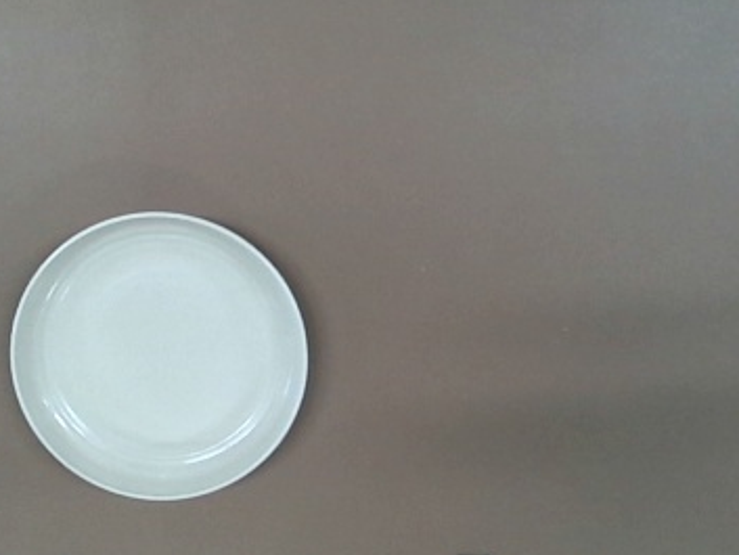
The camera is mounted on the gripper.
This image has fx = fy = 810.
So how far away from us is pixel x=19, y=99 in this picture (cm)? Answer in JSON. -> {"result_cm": 51.5}
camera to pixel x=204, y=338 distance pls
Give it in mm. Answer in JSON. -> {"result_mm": 548}
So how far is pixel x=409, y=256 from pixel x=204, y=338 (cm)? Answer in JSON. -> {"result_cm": 15.1}
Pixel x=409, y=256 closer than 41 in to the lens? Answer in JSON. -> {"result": true}
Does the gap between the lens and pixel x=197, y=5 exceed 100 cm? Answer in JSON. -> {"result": false}
